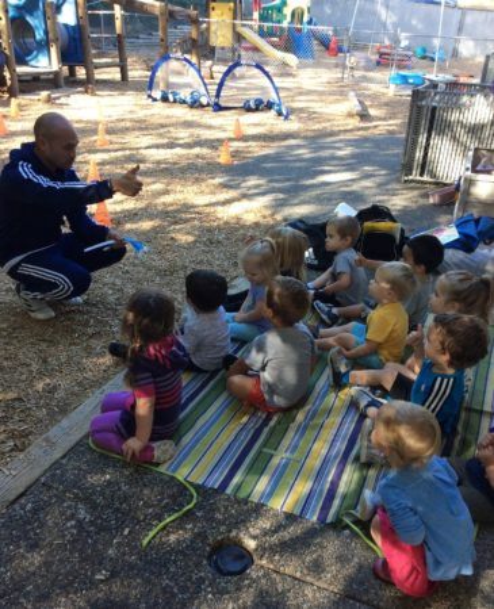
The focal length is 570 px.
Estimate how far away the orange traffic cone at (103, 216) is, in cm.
591.4
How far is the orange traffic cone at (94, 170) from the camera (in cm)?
678.1
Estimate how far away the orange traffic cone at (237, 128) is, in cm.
1003.1
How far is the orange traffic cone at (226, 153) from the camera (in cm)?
843.0
